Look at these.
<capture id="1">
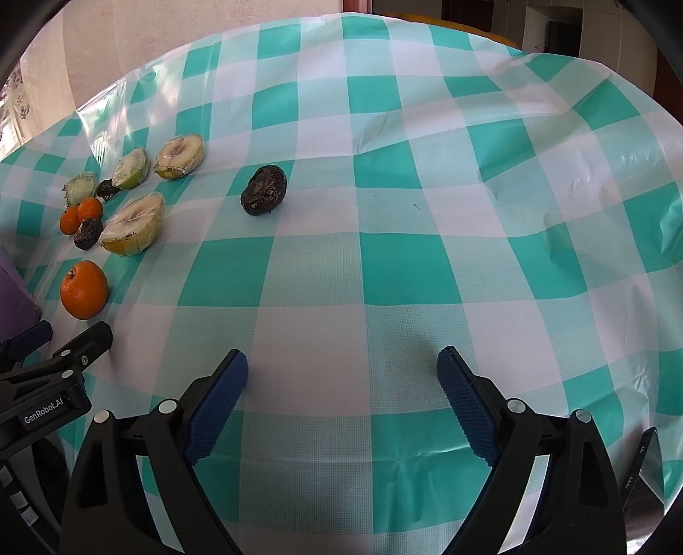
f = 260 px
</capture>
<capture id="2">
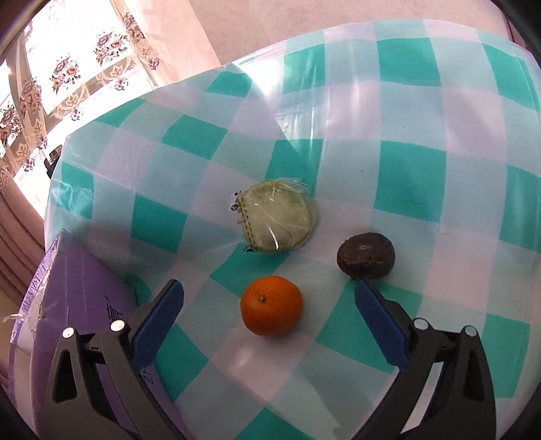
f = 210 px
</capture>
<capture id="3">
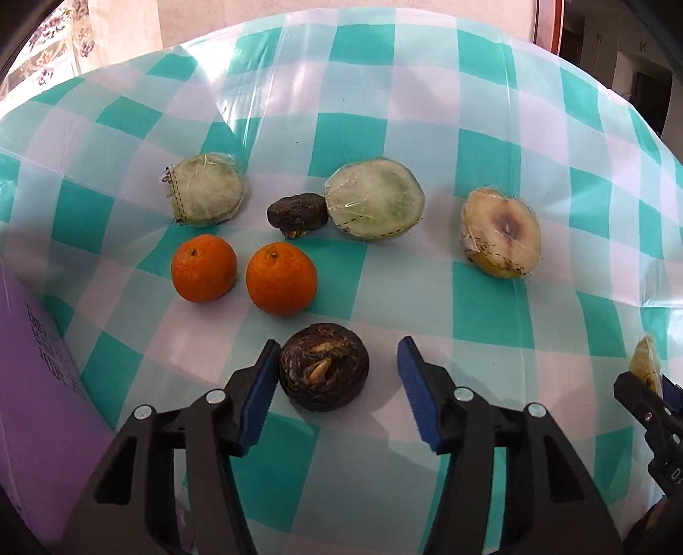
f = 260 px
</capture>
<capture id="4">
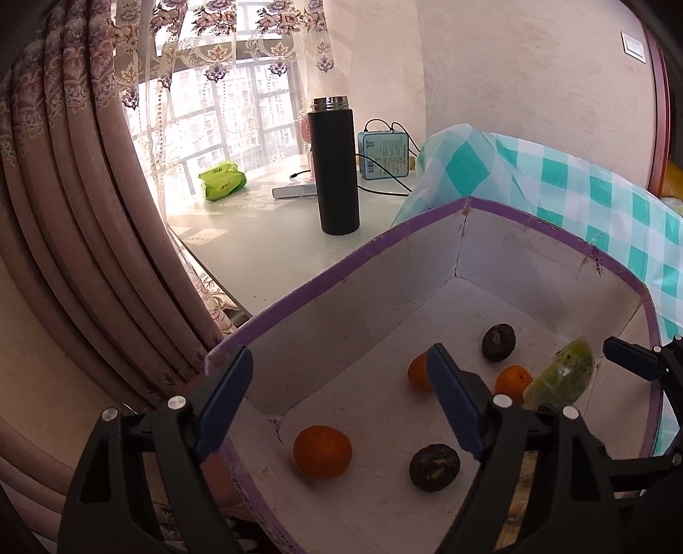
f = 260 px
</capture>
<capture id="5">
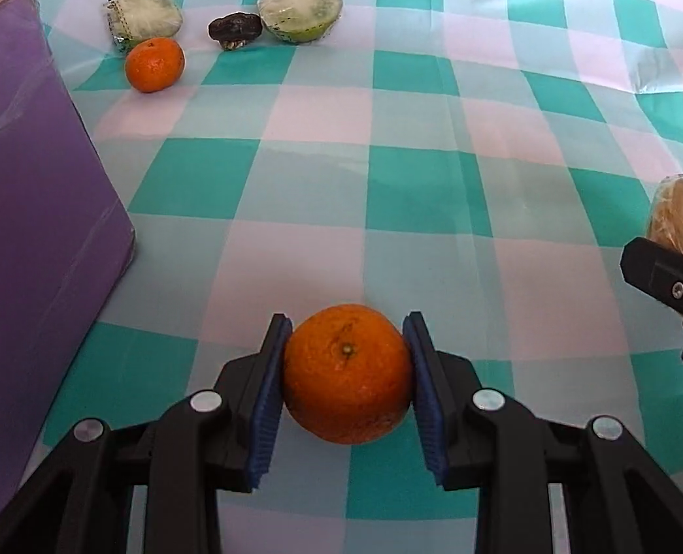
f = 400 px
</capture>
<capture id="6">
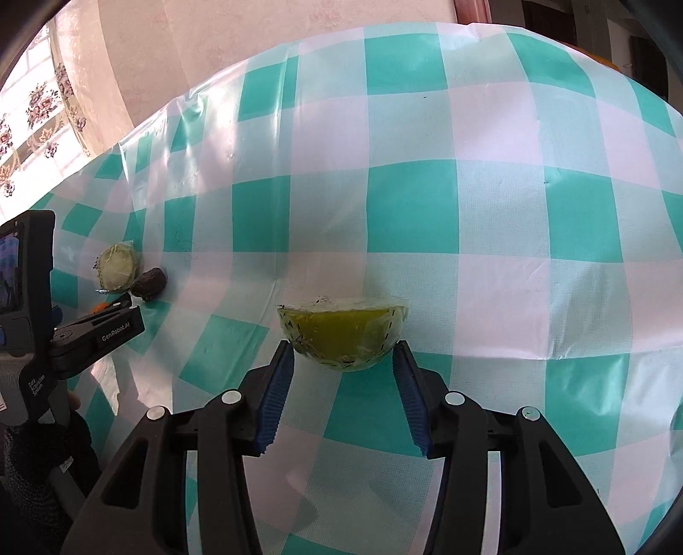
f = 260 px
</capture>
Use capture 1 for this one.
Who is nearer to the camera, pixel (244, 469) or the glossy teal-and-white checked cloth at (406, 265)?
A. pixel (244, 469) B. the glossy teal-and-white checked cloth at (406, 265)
A. pixel (244, 469)
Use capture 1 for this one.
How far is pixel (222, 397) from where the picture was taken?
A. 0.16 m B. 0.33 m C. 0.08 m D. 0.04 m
C. 0.08 m
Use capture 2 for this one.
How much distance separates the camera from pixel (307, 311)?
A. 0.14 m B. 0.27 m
A. 0.14 m
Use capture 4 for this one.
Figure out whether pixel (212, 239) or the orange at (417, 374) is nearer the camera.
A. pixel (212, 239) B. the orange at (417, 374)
B. the orange at (417, 374)
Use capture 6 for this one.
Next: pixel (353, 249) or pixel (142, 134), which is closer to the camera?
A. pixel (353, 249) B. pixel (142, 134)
A. pixel (353, 249)
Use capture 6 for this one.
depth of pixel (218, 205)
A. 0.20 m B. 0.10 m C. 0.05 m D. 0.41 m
A. 0.20 m
